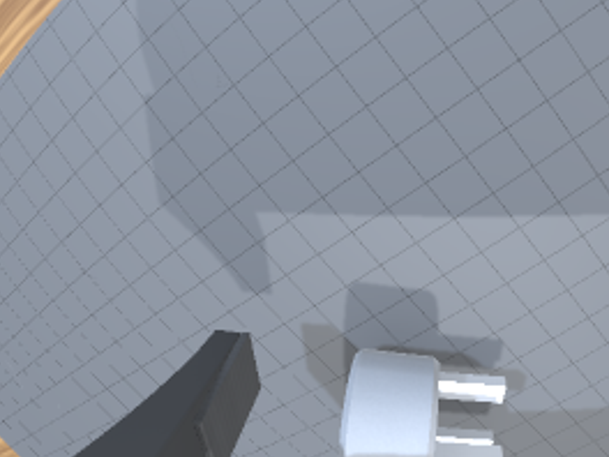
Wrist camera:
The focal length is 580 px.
the spot at pixel [24, 421] observed depth:
23.2 cm
far object the spot at pixel [93, 324] vs the plug seen at [404, 430]:
the spot at pixel [93, 324]
the spot at pixel [363, 100] depth value:
13.2 cm
farther target (the spot at pixel [8, 215], the spot at pixel [289, 188]):
the spot at pixel [8, 215]
excess range of the spot at pixel [26, 257] relative to the spot at pixel [554, 107]:
6.4 cm
the spot at pixel [8, 215] distance from the plug seen at [404, 430]:
14.0 cm
the spot at pixel [26, 257] to the spot at pixel [363, 100] dist:
12.9 cm
